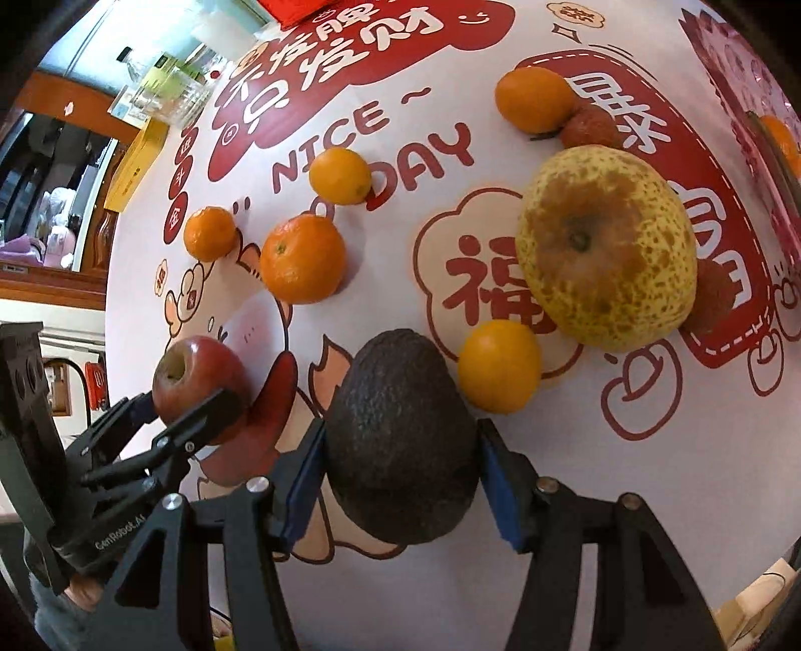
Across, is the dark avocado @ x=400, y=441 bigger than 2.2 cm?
Yep.
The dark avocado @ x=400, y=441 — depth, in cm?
Roughly 8.6 cm.
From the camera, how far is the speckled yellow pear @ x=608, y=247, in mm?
Roughly 64 mm.
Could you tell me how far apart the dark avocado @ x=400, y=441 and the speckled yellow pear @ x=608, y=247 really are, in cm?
Roughly 7.9 cm.
